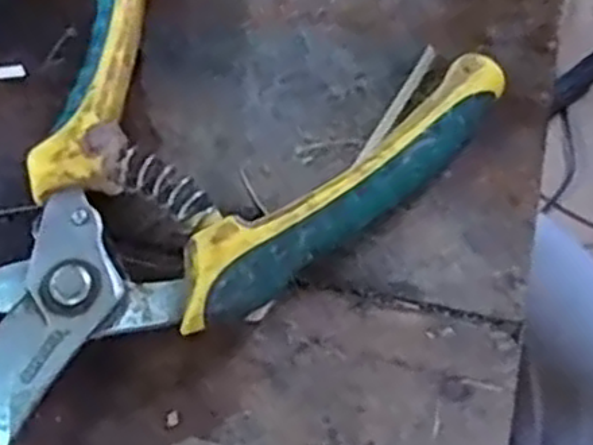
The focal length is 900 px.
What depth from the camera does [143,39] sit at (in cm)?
29.5

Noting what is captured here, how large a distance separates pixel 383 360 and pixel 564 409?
0.261 m

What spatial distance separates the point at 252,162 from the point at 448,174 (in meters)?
0.060

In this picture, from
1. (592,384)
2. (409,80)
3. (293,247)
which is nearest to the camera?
(293,247)

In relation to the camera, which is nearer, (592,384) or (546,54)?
(546,54)

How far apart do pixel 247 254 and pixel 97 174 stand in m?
0.052

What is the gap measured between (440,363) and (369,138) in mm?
73

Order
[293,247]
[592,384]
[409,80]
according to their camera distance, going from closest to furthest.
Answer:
[293,247] → [409,80] → [592,384]

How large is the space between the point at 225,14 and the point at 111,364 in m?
0.123

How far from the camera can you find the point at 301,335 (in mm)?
259

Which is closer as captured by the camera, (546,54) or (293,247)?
(293,247)

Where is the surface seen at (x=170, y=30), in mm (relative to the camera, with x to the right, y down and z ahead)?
(-42, -64, 297)

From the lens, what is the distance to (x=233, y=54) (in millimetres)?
294

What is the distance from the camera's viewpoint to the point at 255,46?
0.295m

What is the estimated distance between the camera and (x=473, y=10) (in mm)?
301

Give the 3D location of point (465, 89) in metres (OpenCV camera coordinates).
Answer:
(0.050, -0.039, 0.269)

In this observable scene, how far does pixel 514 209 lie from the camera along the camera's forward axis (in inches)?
10.81

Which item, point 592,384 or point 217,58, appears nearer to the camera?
point 217,58

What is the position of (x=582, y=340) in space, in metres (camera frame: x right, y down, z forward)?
(0.150, 0.062, 0.482)

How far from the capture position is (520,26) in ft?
0.975

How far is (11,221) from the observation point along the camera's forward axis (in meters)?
0.271

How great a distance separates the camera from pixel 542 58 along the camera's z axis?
0.958ft

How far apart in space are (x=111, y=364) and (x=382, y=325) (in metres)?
0.078
